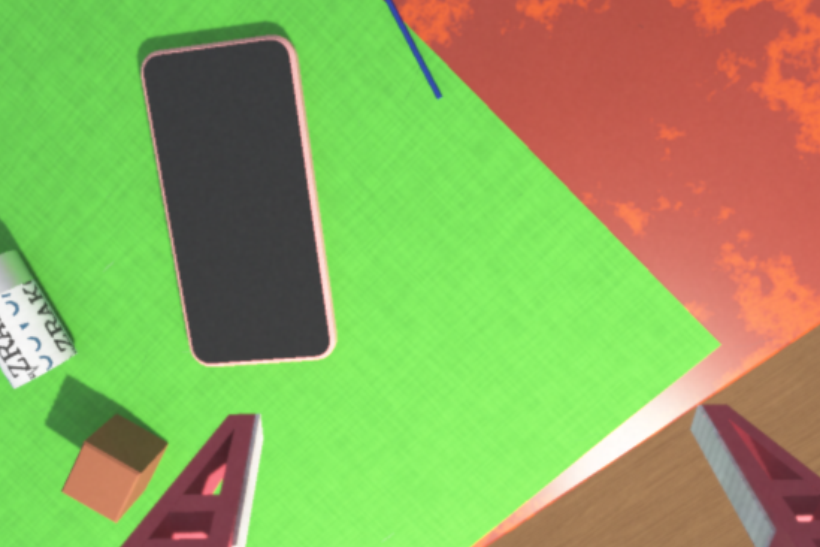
Distance from the jaw tips to the battery @ (12, 317) along the approach axis?
(A) 19.1 cm
(B) 10.8 cm
A
Distance from the jaw tips to pixel (108, 75) along the approach axis?
(A) 68.8 cm
(B) 24.7 cm
(C) 14.8 cm
(D) 41.2 cm
B
Distance from the jaw tips to the driver bit @ (399, 21) along the approach axis?
(A) 22.8 cm
(B) 41.5 cm
A
Distance from the jaw tips to the phone @ (241, 201) along the approach axis?
(A) 21.0 cm
(B) 38.4 cm
A
